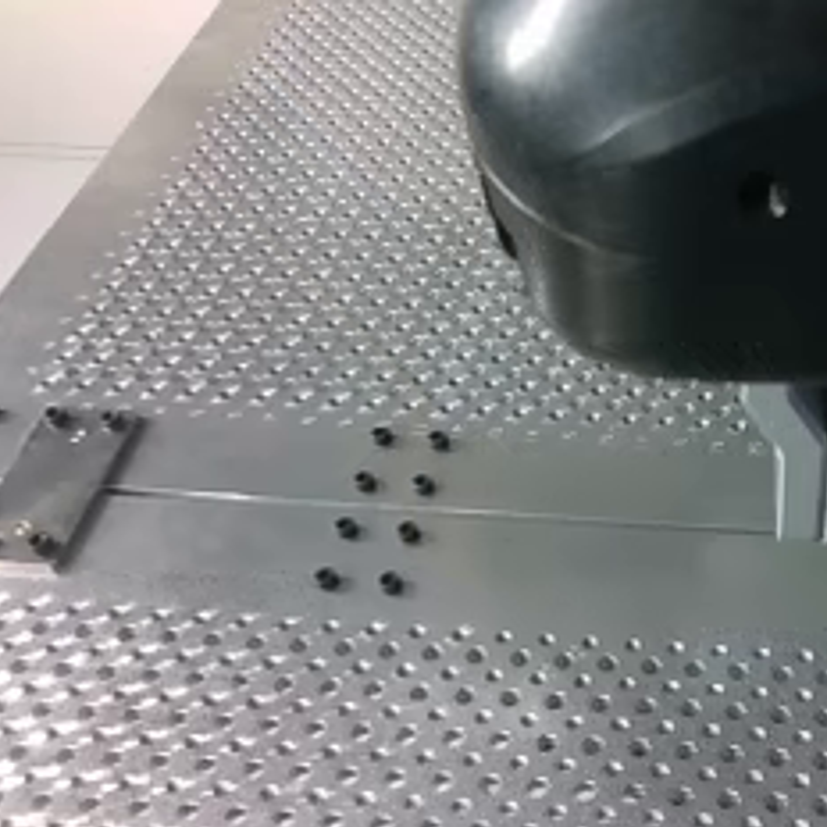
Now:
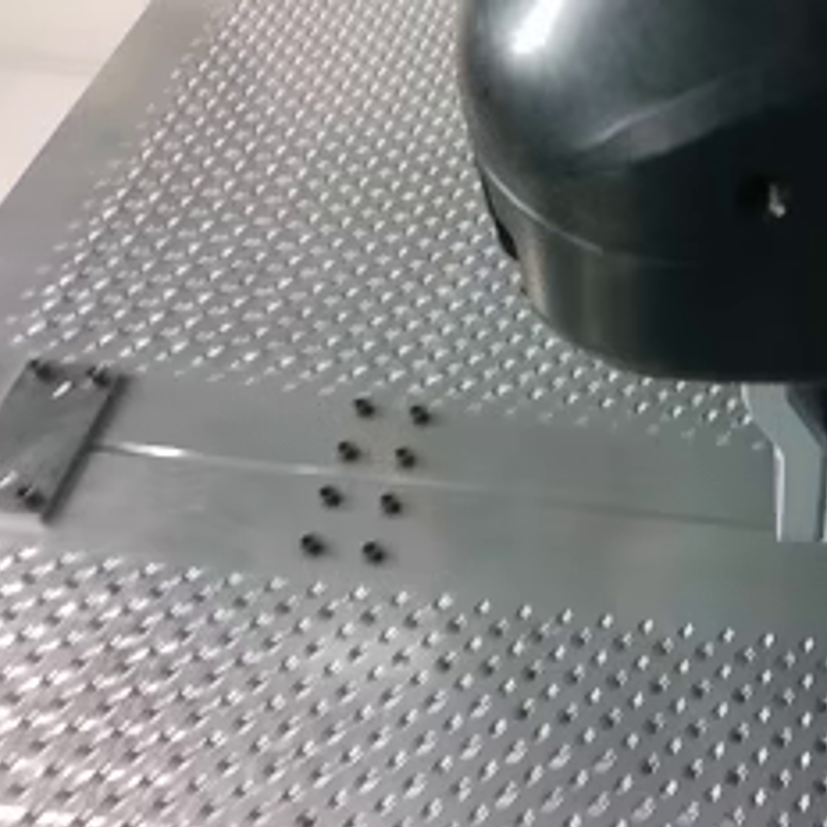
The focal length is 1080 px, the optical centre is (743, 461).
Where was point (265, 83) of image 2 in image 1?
[288, 127]
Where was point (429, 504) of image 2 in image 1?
[448, 531]
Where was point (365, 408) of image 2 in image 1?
[384, 437]
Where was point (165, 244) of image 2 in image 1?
[186, 287]
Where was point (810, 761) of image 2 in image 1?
out of view
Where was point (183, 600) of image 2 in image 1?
[196, 642]
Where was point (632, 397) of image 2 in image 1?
[658, 411]
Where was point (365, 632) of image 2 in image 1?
[383, 667]
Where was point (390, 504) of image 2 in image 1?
[409, 533]
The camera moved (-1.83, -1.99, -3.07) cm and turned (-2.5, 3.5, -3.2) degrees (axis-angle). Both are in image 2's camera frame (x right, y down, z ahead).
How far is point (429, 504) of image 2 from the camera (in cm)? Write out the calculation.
In image 1: (448, 531)
Lens distortion: small
Corrected for the turn = (448, 531) rotated by (2.5, -3.5, 3.2) degrees = (374, 466)
Parallax in x = 374 - 429 = -55 px
Pixels from centre = 374 - 743 = -369 px
Depth = (focal length * move right - pixels from centre * move ahead) / parallax = (1080 * (-1.83) - (-369) * (-3.07)) / (-55) = (-1976.4 - 1132.83) / (-55) = -3109.23 / (-55) = 56.5 cm
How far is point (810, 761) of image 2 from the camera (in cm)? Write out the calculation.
In image 1: out of view, so can't triangulate
Depth by eye: about 49.8 cm
